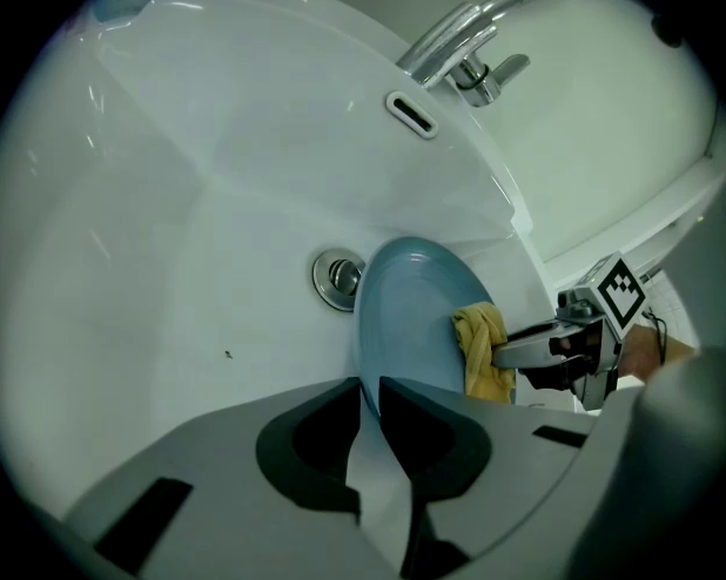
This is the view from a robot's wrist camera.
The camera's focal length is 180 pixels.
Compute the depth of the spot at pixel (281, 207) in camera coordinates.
135 mm

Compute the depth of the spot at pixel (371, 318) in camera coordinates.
145 mm

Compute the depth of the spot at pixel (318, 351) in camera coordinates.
116 mm

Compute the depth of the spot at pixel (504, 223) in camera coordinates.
222 mm

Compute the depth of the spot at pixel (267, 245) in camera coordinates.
121 mm

